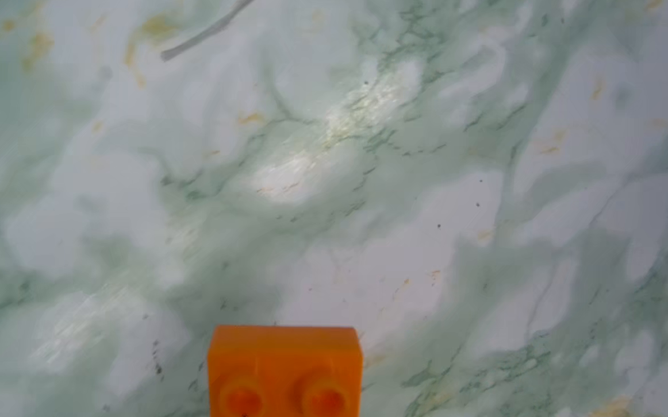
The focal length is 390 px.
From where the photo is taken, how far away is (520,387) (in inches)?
6.98

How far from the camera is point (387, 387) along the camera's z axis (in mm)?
160

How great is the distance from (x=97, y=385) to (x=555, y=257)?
7.43 inches

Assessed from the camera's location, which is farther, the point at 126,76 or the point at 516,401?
the point at 516,401

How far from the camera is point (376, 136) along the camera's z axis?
0.151 metres

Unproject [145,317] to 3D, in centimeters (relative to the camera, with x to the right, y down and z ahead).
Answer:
(-6.9, 3.7, 13.0)

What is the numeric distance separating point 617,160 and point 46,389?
240 mm

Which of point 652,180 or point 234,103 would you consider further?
point 652,180

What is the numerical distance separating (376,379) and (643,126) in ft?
0.481

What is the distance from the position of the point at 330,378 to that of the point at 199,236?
79mm

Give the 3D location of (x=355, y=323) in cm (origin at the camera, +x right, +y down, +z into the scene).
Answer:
(0.8, 4.3, 15.4)

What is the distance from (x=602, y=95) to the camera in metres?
0.176

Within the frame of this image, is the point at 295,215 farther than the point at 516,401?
No

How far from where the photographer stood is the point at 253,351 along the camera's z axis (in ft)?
0.249

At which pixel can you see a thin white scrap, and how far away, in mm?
[214, 27], 132 mm

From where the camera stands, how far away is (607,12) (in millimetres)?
174

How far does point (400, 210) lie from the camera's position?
0.156 meters

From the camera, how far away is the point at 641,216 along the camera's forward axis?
0.186 meters
